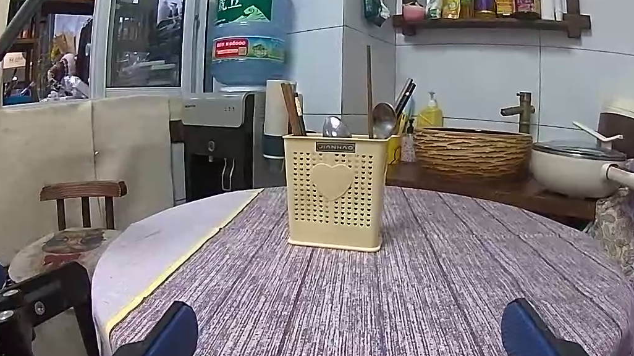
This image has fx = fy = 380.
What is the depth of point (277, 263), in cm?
47.3
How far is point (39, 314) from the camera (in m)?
0.108
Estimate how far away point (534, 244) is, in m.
0.551
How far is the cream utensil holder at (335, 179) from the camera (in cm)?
52.5
